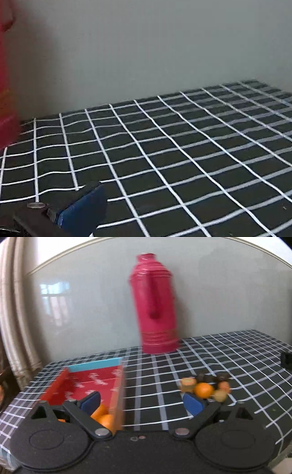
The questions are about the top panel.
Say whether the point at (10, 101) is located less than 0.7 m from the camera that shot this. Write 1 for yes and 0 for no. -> 1
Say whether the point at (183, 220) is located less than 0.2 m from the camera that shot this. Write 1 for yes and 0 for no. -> 0
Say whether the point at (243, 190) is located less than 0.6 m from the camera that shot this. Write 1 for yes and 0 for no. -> 1
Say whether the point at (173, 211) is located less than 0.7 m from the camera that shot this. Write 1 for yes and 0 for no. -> 1
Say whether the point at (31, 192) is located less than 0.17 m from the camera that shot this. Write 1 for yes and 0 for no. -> 0
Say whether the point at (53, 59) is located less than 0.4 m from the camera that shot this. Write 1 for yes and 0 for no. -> 0
